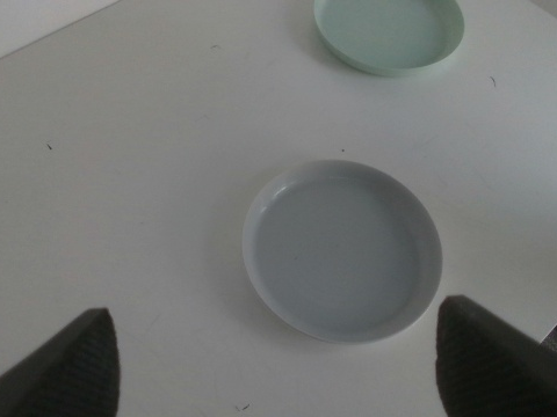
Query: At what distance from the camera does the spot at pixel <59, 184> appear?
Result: About 533 mm
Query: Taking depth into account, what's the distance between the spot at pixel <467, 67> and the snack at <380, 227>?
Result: Not in view
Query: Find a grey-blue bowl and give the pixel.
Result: <344, 248>
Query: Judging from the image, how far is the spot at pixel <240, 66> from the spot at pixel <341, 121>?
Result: About 143 mm
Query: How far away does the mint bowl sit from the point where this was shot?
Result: About 691 mm
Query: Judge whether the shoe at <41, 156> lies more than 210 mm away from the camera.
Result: Shoe not found
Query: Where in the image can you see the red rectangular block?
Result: No red rectangular block visible
